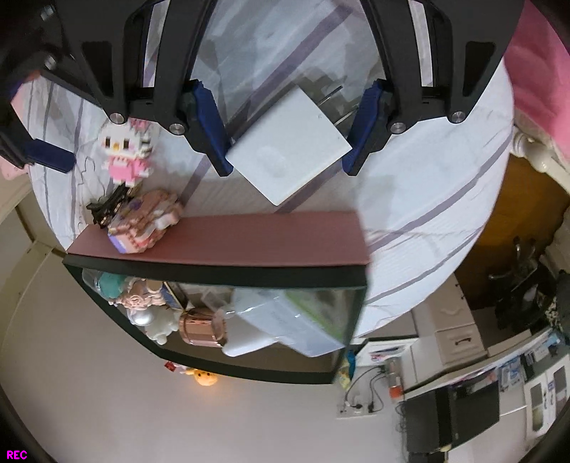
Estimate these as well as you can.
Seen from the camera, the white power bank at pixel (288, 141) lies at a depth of 3.5 inches.
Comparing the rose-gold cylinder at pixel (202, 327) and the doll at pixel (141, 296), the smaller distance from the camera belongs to the doll.
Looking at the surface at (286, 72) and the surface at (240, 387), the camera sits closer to the surface at (286, 72).
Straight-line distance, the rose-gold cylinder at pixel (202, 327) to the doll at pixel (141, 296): 2.7 inches.
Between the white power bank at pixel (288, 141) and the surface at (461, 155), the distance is 4.3 inches.
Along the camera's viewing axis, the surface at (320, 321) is 4.9 inches out.
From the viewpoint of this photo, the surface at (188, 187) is 5.4 inches away.
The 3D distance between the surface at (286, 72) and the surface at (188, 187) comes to 3.8 inches.
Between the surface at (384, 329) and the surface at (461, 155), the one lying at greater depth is the surface at (384, 329).
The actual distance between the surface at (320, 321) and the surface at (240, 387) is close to 50.1 inches.
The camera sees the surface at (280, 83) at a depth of 3.7 inches.
